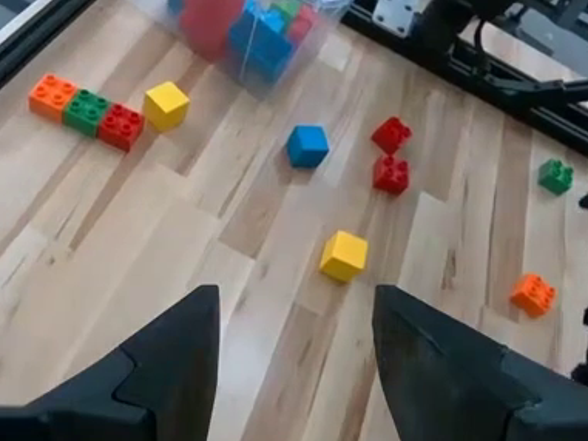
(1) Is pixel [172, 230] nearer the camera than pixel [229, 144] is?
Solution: yep
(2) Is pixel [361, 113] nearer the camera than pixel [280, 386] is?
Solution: nope
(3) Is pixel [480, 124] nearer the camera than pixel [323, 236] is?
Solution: nope
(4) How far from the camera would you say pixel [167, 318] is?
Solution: Its depth is about 8.6 centimeters.
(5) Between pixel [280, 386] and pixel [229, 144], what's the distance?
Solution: Just about 23.7 centimeters.
